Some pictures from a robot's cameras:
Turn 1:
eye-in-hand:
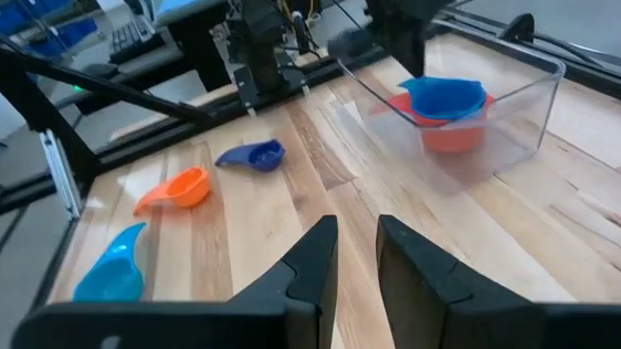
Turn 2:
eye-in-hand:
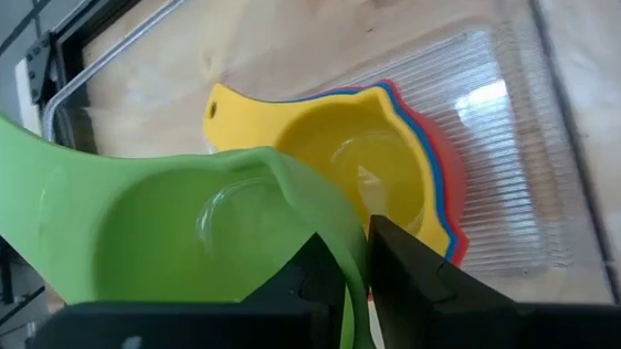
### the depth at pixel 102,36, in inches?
12.8 in

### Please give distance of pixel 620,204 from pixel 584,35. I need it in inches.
2.7 in

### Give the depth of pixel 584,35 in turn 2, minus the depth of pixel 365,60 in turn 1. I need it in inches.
-22.2 in

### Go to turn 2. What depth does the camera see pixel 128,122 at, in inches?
12.4 in

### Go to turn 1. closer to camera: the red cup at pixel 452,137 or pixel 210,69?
the red cup at pixel 452,137

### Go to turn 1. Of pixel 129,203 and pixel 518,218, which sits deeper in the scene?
pixel 129,203

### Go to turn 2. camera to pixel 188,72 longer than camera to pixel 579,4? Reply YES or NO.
YES

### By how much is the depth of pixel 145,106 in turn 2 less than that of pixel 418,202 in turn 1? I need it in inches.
3.3 in

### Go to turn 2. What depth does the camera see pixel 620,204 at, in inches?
5.3 in

